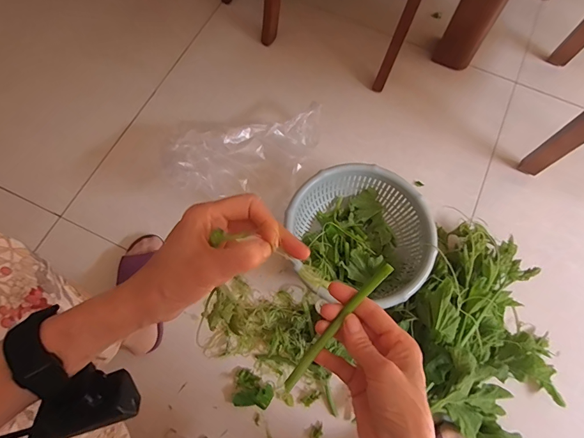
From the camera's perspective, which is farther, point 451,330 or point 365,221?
point 365,221

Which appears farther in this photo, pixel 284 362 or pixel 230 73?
pixel 230 73

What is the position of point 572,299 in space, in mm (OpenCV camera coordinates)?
(655, 188, 870)

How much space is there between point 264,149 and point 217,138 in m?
0.104

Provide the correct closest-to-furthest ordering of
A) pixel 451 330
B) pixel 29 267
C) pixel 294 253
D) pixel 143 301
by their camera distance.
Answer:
pixel 143 301
pixel 294 253
pixel 29 267
pixel 451 330

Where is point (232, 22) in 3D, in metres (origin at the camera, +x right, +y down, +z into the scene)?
(-0.165, -0.548, 1.037)

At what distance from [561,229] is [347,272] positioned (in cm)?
55.3

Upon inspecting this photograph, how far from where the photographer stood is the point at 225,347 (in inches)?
28.33

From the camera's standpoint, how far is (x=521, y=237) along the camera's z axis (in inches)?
34.99

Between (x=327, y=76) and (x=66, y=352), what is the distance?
0.945 m

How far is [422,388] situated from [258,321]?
0.483m

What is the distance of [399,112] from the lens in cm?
97.8

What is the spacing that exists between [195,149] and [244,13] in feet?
1.765

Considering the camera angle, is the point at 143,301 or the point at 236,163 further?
the point at 236,163

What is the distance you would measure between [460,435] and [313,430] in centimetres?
25.8

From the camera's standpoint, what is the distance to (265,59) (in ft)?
3.399

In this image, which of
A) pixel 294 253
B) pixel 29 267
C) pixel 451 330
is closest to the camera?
pixel 294 253

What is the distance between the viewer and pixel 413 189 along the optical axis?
725 millimetres

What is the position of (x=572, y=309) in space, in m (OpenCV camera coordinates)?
(0.654, 0.212, 0.868)

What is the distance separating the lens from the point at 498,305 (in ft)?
2.504

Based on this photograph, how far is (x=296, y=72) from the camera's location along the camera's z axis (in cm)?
102.9

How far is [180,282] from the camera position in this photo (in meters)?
0.248

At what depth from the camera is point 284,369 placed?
70.4cm
